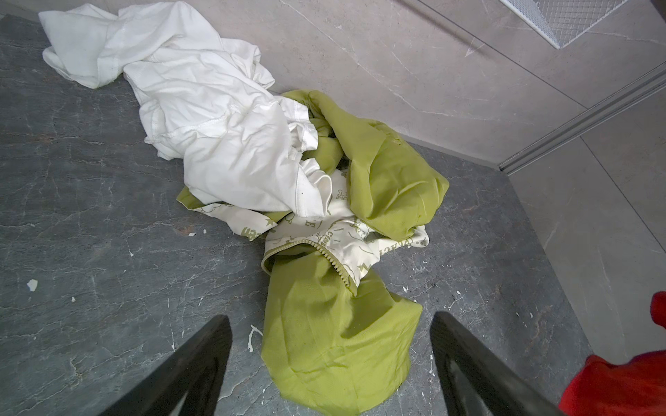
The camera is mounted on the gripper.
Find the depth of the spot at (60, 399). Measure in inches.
7.6

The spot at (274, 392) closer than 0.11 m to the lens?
no

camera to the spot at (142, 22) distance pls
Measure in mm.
330

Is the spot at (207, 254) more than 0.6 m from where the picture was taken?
no

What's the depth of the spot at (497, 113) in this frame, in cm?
59.5

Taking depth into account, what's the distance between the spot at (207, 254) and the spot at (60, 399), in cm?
14.9

